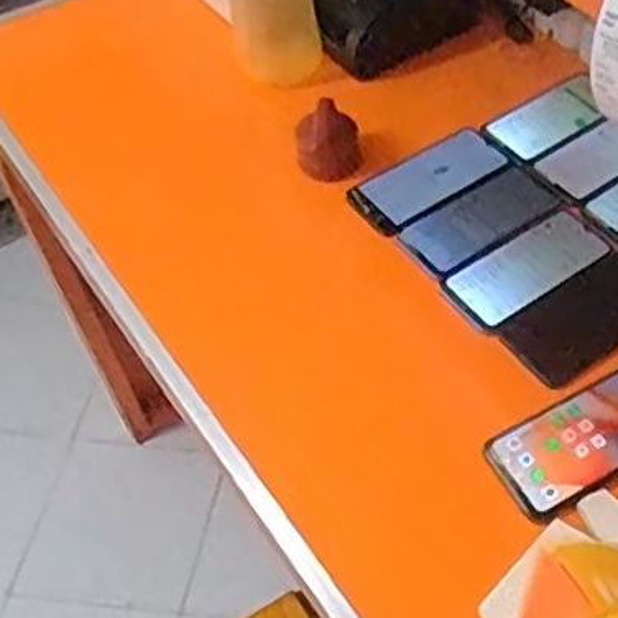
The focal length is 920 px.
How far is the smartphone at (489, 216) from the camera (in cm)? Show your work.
Opposite edges: (417, 260), (543, 184)
Real size across the view ≈ 14.3 cm
Apparent size = √((543 − 417)² + (260 − 184)²) = 147 px
Depth = focal length × real size ÷ apparent size = 920 × 14.3 ÷ 147 = 89.5 cm
